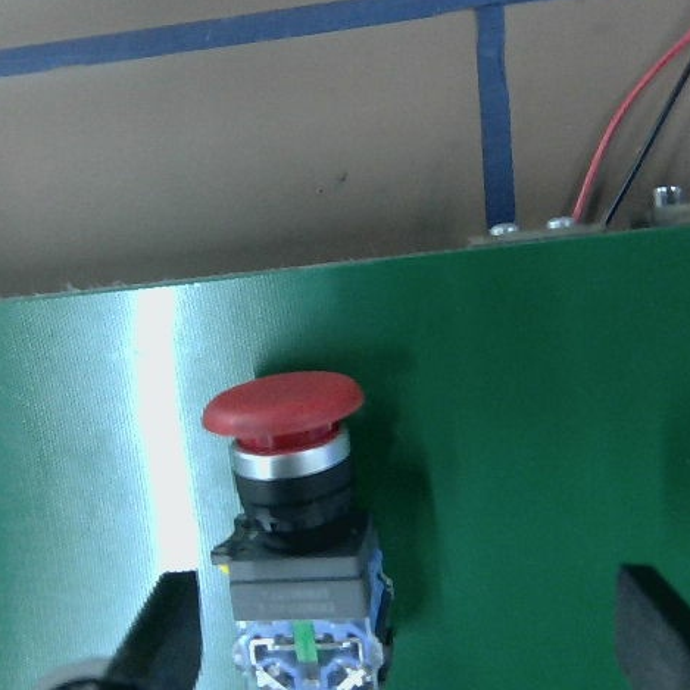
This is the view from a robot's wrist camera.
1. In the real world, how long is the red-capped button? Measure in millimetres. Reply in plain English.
Measured end to end, the red-capped button is approximately 38mm.
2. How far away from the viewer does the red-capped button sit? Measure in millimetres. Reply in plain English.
The estimated depth of the red-capped button from the camera is 158mm.
